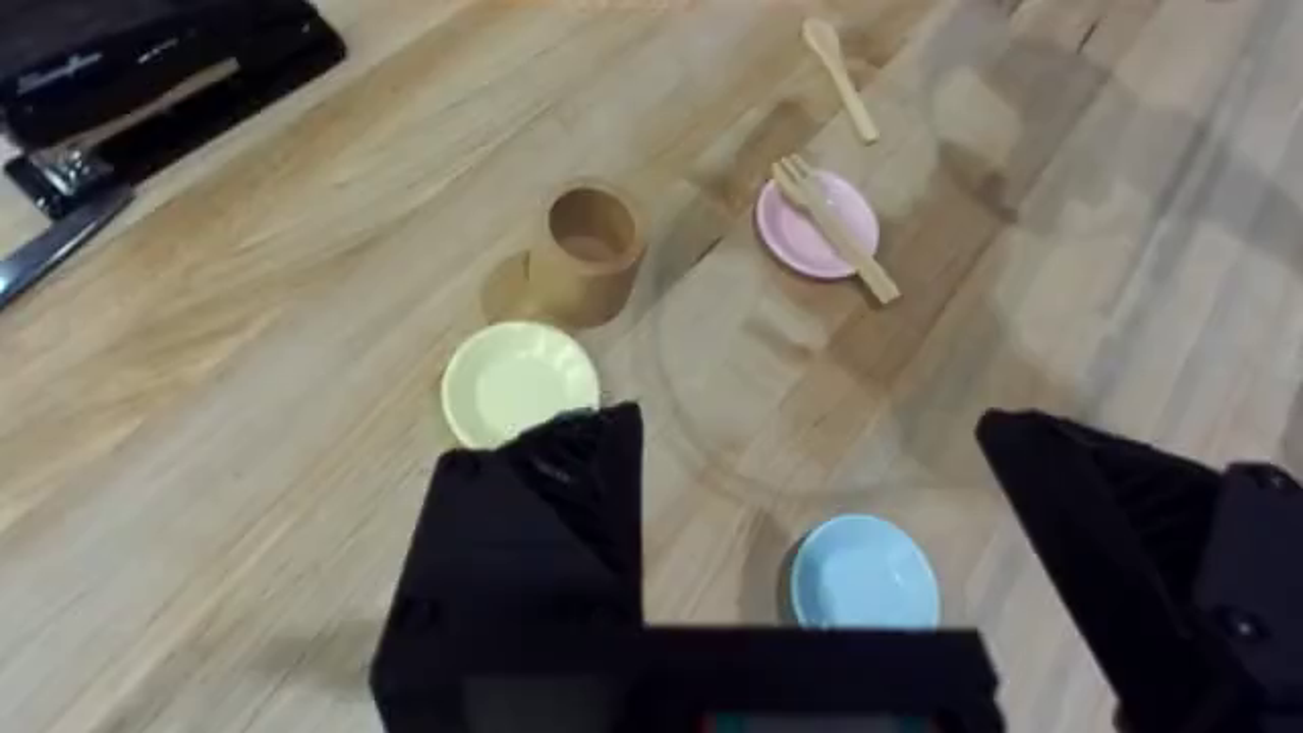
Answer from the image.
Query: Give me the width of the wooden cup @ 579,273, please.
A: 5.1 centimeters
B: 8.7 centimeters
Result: A
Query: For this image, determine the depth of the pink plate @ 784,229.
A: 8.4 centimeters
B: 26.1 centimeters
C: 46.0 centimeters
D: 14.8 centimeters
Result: C
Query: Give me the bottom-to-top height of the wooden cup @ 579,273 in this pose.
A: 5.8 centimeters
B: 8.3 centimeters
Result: A
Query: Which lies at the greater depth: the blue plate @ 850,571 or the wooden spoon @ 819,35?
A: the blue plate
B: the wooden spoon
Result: B
